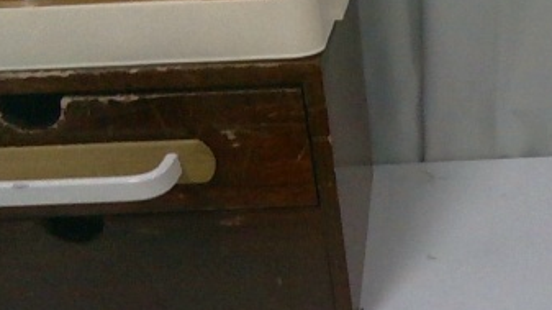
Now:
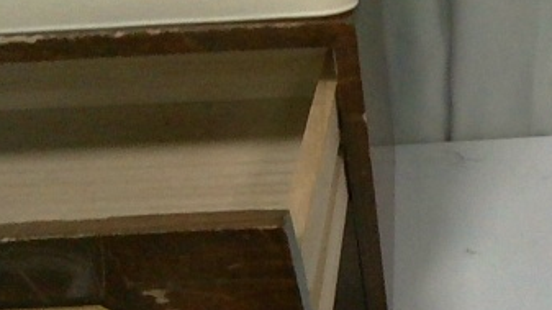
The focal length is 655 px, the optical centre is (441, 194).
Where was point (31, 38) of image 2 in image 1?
[65, 73]
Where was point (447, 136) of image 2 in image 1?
[421, 158]
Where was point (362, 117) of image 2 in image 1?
[327, 138]
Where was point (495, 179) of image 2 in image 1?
[459, 195]
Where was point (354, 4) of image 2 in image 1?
[322, 48]
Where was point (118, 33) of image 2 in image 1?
[133, 70]
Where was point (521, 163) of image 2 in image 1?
[484, 181]
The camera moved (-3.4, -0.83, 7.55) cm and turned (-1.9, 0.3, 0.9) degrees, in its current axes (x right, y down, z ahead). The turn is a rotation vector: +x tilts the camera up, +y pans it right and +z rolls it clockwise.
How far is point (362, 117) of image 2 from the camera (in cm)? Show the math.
Same point in image 1: (327, 138)
Lens distortion: small
With the camera's turn undone = (327, 138) rotated by (1.9, -0.3, -0.9) degrees = (322, 118)
Disparity in x = 322 - 362 = -40 px
Pixels from centre = 322 - 441 = -119 px
Depth = (focal length * move right - pixels from centre * move ahead) / disparity = (655 * (-3.4) - (-119) * 7.55) / (-40) = (-2227 - (-898.45)) / (-40) = -1328.55 / (-40) = 33.2 cm
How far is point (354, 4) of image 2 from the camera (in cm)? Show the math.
Same point in image 1: (322, 48)
Lens distortion: small
With the camera's turn undone = (322, 48) rotated by (1.9, -0.3, -0.9) degrees = (315, 27)
Disparity in x = 315 - 354 = -39 px
Pixels from centre = 315 - 441 = -126 px
Depth = (focal length * move right - pixels from centre * move ahead) / disparity = (655 * (-3.4) - (-126) * 7.55) / (-39) = (-2227 - (-951.3)) / (-39) = -1275.7 / (-39) = 32.7 cm
